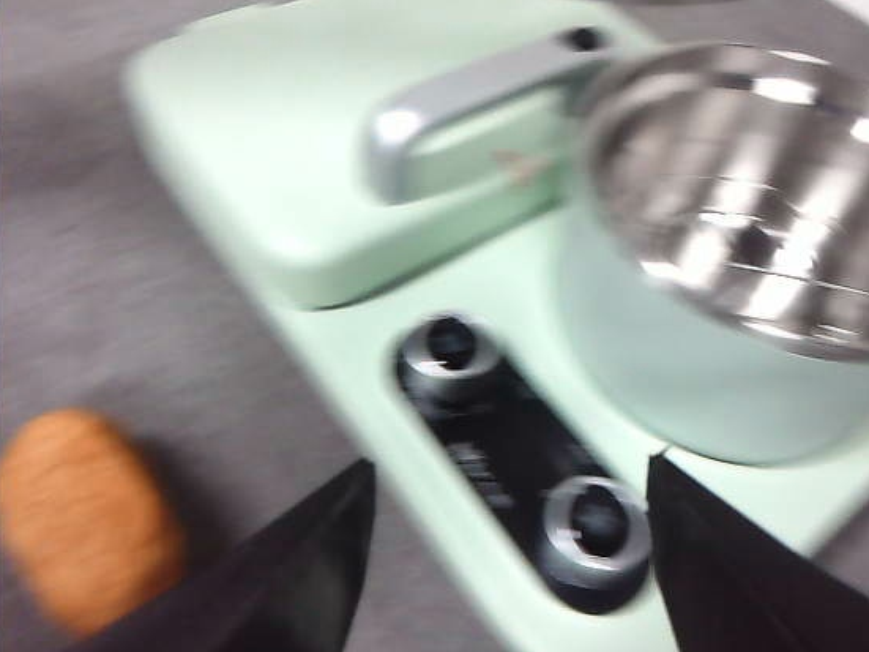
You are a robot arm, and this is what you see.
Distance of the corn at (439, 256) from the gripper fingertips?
not in this picture
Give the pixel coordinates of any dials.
(522, 471)
